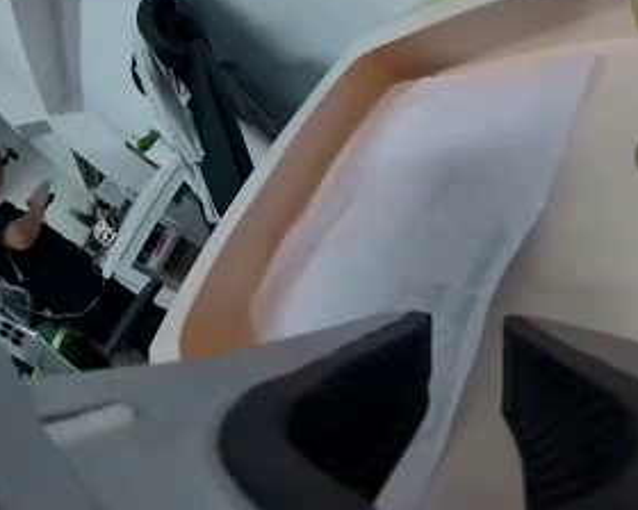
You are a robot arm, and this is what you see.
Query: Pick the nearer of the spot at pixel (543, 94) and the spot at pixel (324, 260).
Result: spot at pixel (543, 94)
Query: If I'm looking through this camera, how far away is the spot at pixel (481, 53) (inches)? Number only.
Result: 7
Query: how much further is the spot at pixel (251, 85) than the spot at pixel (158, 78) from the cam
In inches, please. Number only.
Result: 6
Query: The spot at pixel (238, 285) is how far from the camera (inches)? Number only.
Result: 10
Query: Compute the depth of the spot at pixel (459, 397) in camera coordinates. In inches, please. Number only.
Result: 5
